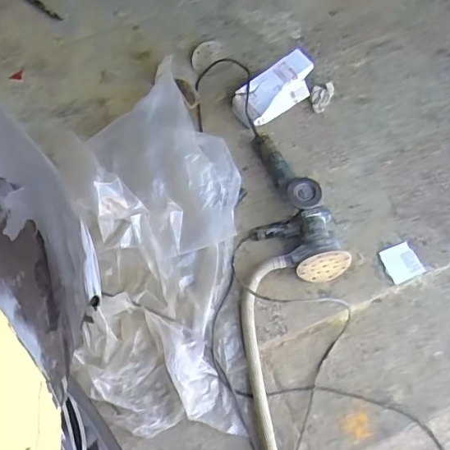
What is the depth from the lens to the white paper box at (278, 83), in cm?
157.4
